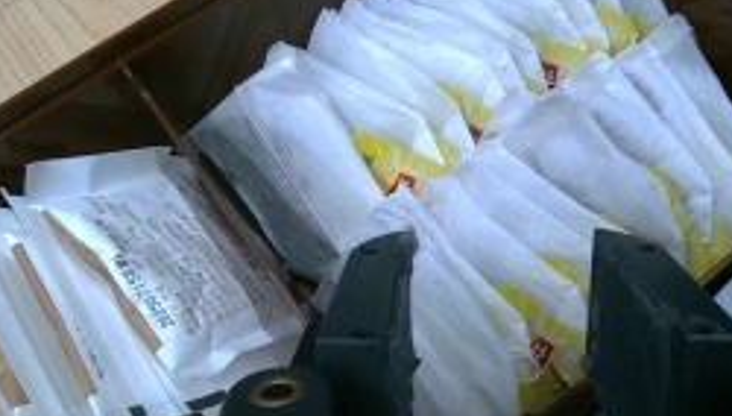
depth of the surface at 510,262:
5.8 inches
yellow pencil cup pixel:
Not visible
depth to the white-and-yellow sachets at 516,106:
6.4 inches
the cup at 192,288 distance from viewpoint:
No cup in view
